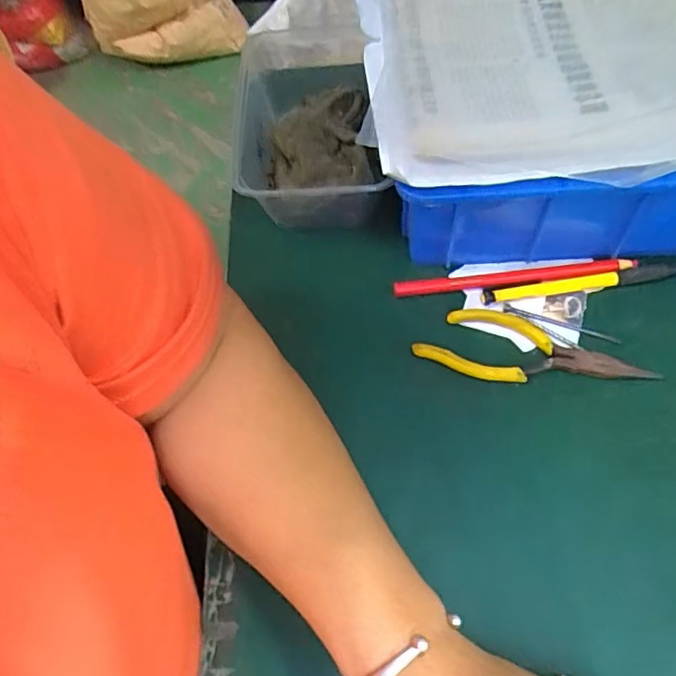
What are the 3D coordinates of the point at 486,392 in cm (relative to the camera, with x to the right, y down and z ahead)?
(9.3, 3.4, 36.0)

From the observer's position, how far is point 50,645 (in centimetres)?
18.9

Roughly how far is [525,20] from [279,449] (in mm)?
324

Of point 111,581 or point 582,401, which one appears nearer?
point 111,581

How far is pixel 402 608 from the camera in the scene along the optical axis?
0.809 feet

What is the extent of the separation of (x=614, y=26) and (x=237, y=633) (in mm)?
426

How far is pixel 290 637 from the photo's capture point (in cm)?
30.0

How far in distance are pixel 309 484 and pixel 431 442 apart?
0.339ft

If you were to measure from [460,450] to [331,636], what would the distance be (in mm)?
140

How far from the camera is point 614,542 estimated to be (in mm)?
321

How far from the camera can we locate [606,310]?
0.374 metres

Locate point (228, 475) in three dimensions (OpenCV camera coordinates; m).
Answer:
(-0.052, 0.066, 0.275)

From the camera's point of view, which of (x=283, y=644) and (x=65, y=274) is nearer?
(x=65, y=274)

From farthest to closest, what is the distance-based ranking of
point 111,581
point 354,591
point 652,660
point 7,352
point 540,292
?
point 540,292 > point 652,660 > point 354,591 > point 111,581 > point 7,352

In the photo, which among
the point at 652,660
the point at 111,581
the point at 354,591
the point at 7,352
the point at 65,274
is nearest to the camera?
the point at 7,352

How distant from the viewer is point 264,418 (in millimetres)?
288

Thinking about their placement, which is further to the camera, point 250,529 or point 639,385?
point 639,385

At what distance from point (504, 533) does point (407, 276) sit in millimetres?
174

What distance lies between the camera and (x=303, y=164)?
1.348 ft

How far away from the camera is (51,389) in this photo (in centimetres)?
18.5

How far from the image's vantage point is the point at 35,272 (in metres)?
0.181

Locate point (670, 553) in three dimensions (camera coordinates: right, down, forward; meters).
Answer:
(0.182, 0.118, 0.315)

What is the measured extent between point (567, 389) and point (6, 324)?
0.993 feet
